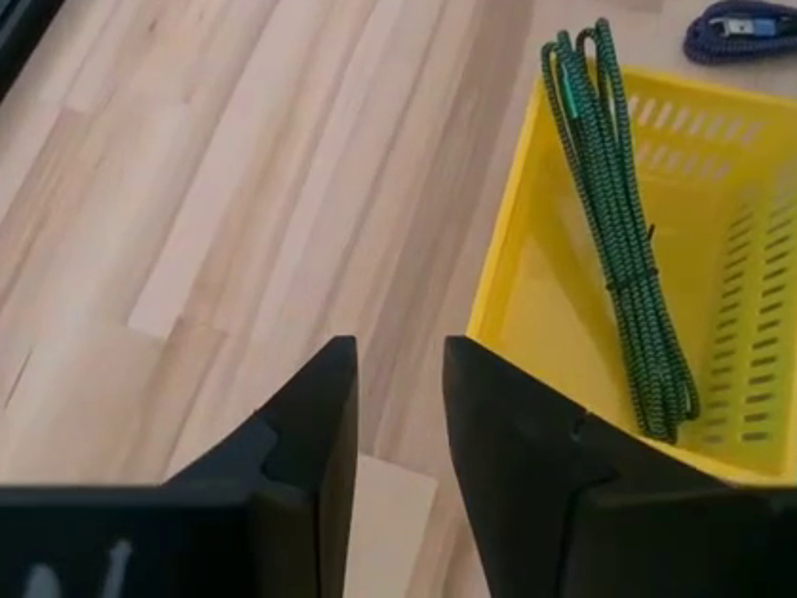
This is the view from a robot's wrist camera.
**What two moves in the plane normal to the approach direction would put the TCP in line with the yellow basket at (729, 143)? Roughly is fine.**
0.15 meters right, 0.01 meters up.

**How far should I advance the hand so its fingertips are level with the yellow basket? Roughly is fine.**
Approx. 0.17 meters.

